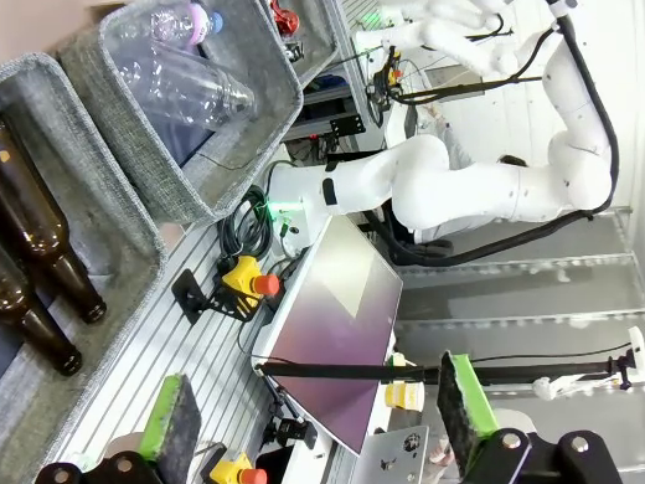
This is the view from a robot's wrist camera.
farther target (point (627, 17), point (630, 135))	point (630, 135)
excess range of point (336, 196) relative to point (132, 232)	0.567 metres
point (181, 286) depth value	0.720 metres
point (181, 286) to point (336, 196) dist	0.381 metres
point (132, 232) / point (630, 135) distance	3.633 metres
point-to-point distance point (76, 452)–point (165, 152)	0.406 metres
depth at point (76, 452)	0.474 metres
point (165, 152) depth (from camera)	0.371 metres
